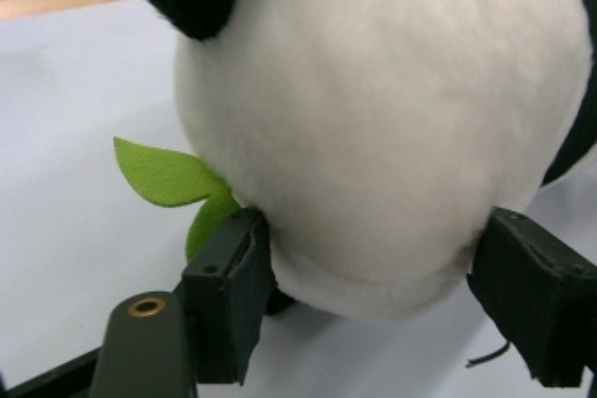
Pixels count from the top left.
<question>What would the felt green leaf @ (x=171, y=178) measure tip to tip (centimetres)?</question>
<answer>Somewhere around 2.7 cm.</answer>
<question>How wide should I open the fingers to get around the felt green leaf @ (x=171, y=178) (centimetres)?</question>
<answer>Around 1.5 cm, I'd say.</answer>
